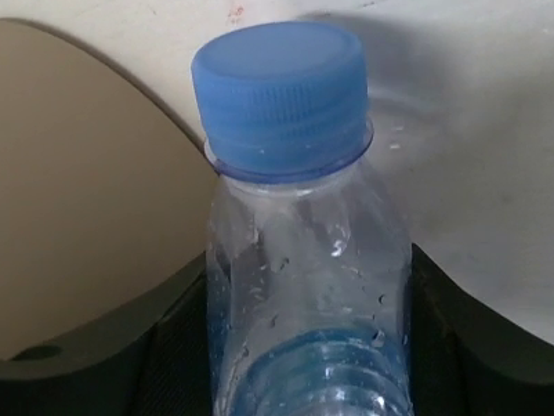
If I'm looking through this camera, how far away is the surface at column 495, row 32?
10 cm.
If I'm looking through this camera, how far away is the surface at column 528, row 76?
10 cm.
If I'm looking through this camera, how far away is the surface at column 500, row 336?
8 cm.
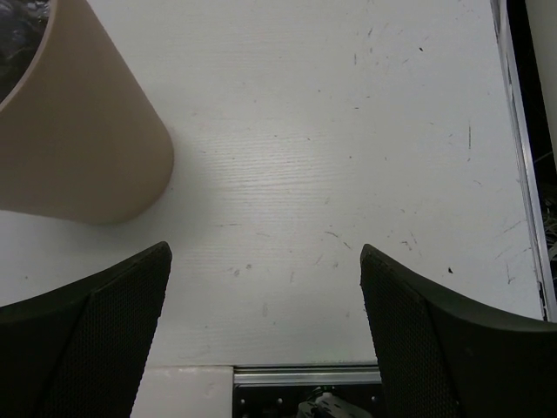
If I'm looking through this camera, how far away is the surface at column 329, row 101?
42 cm.
If I'm looking through this camera, how far away is the surface at column 514, row 269?
39 cm.
If I'm looking through this camera, how far away is the surface at column 30, row 231?
40 cm.
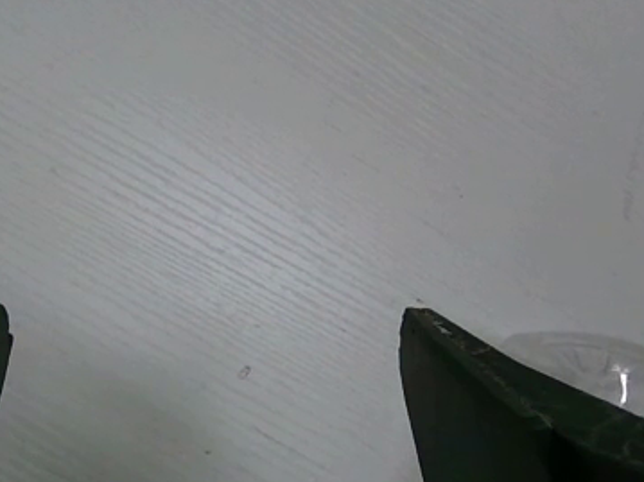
If I'm looking through this camera, how far away is the surface at column 551, row 287?
30 cm.
If I'm looking through this camera, how far away is the surface at column 280, row 158?
27 cm.
If I'm looking through this camera, how far away is the surface at column 567, row 106?
32 cm.
